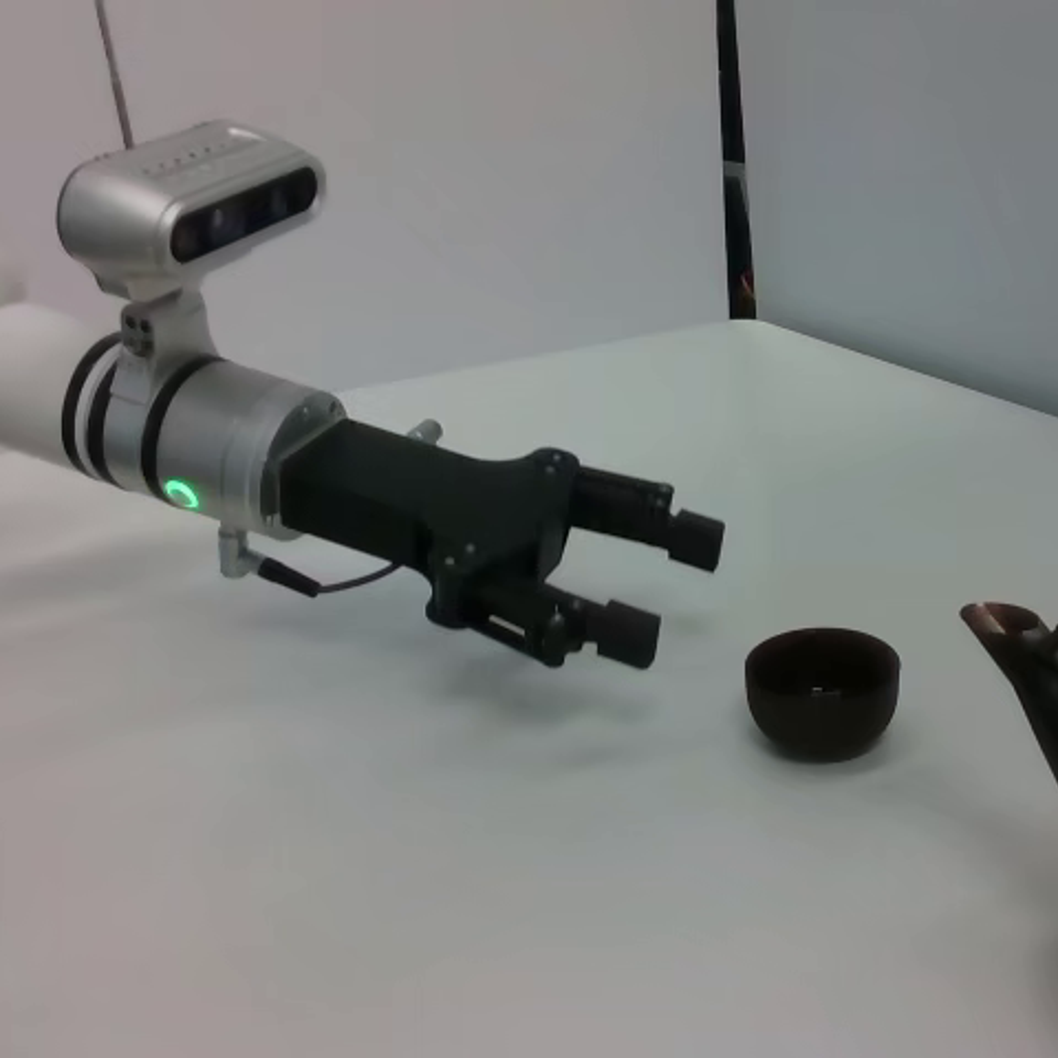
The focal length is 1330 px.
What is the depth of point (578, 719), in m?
0.475
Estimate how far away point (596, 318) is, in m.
0.975
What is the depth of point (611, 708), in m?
0.480
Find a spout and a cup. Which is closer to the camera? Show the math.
Spout: at (1050, 664), depth ~ 31.2 cm
Cup: at (827, 691), depth ~ 45.9 cm
Depths: 31.2 < 45.9
Answer: spout
